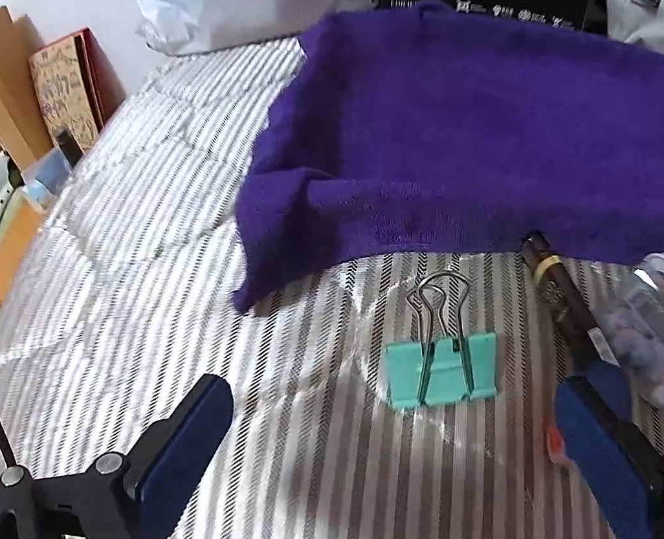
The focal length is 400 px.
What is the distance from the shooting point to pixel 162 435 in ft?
0.266

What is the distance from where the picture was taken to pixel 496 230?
160 mm

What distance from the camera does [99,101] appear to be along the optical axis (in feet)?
1.844

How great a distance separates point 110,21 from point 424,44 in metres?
0.518

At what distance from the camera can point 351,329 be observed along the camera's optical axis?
0.165m

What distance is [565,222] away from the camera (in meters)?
0.148

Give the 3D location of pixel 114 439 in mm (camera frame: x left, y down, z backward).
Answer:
(101, 75, -149)

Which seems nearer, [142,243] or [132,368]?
[132,368]

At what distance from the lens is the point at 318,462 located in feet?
0.447

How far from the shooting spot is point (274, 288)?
0.582 feet

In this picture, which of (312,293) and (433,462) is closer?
(433,462)

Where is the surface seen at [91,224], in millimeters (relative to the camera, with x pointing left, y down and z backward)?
(160, -28, -227)

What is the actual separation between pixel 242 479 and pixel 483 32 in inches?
12.90

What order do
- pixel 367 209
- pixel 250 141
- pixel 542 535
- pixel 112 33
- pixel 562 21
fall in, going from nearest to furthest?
pixel 542 535 → pixel 367 209 → pixel 250 141 → pixel 562 21 → pixel 112 33

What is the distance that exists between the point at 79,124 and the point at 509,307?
723mm

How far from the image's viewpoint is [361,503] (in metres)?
0.125

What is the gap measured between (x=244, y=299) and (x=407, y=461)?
88mm

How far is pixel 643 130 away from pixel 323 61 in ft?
0.769

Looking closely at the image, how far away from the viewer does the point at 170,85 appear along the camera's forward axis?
31.3 cm

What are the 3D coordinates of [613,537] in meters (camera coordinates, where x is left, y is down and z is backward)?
(-0.101, 0.104, -0.096)

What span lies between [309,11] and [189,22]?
0.112 m

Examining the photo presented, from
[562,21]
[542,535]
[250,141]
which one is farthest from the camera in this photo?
[562,21]
